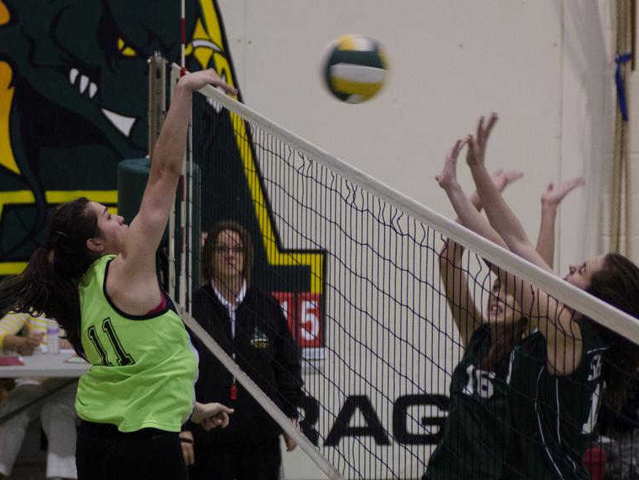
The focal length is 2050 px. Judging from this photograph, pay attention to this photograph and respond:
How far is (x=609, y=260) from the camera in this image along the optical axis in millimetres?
6024

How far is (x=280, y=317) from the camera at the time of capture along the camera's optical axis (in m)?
9.18

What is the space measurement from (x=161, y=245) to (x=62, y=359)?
163 centimetres

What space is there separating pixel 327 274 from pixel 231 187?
2.87 feet

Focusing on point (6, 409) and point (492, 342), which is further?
point (6, 409)

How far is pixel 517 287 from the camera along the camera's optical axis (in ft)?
18.8

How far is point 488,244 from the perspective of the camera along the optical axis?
5.24 meters

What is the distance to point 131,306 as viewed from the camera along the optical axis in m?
6.22

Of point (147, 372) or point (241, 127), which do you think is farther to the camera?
point (241, 127)

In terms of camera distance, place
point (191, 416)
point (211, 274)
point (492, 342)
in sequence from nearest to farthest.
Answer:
1. point (492, 342)
2. point (191, 416)
3. point (211, 274)

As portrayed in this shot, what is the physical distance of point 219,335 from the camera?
8.94m

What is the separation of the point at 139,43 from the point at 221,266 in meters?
3.66

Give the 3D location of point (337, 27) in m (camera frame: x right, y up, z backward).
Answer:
(0.11, 1.31, -12.66)

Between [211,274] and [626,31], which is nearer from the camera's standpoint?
[211,274]

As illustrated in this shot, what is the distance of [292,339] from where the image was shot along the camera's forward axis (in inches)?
367

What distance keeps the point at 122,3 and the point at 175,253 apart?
3.29 m

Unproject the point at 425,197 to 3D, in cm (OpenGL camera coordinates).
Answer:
(67, 27, -1283)

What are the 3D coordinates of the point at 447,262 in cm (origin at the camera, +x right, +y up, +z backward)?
(39, -7, -621)

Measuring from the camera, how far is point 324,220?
11.4m

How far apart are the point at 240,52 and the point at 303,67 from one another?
0.40 metres

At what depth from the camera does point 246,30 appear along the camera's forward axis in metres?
12.6

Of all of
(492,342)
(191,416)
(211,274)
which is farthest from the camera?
(211,274)

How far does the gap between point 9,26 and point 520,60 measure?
10.5ft
